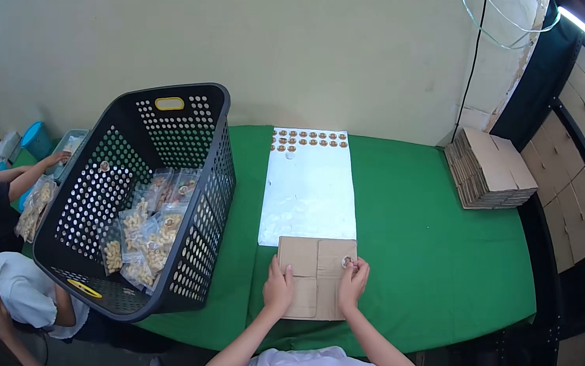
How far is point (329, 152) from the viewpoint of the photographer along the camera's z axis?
2.943 ft

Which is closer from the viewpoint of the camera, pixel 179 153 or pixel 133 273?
pixel 133 273

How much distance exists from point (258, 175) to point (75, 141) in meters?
1.114

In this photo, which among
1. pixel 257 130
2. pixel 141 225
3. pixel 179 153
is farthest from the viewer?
pixel 257 130

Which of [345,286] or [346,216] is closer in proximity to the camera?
[345,286]

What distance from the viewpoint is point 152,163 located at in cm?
77.1

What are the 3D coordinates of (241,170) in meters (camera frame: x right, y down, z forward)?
(-0.176, -0.044, 0.820)

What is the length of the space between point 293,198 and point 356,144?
1.161 ft

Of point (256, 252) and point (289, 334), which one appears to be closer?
point (289, 334)

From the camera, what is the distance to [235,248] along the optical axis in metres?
0.669

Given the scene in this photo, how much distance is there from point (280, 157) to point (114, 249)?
2.154 feet

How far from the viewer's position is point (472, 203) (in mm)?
762

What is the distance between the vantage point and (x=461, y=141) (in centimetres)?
83.9

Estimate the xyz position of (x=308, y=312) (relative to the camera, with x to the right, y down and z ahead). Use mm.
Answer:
(40, 297, 496)

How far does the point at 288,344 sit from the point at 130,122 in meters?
0.806

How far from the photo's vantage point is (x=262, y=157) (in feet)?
2.826

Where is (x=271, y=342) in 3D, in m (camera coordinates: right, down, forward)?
(-0.048, 0.405, 0.515)

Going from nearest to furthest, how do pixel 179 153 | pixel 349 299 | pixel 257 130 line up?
pixel 349 299
pixel 179 153
pixel 257 130

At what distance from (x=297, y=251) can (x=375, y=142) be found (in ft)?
1.967

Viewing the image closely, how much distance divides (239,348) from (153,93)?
2.265 ft

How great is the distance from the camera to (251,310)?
22.47 inches

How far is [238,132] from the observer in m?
0.924

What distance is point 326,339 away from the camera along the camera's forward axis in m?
0.544
